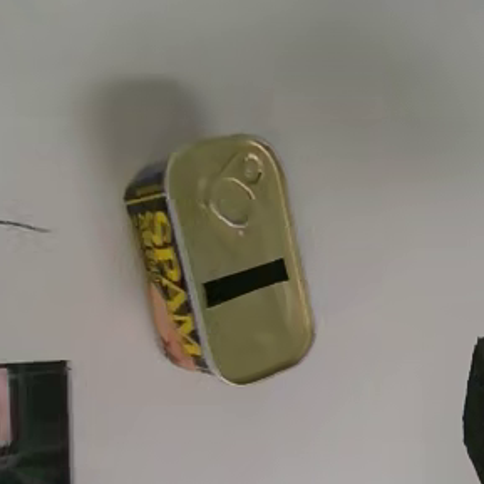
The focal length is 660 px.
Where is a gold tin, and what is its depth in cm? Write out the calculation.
Pixel: (240, 260)
Edge pixels: (193, 143), (250, 382)
Size in the image = √((250 − 193)² + (382 − 143)²) = 246 px
Physical size ≈ 9.6 cm
Distance from the camera = focal length × physical size ÷ size in the image = 660 × 9.6 ÷ 246 = 25.8 cm
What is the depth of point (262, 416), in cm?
32.7
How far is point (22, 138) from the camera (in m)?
0.258
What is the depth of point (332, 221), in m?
0.348
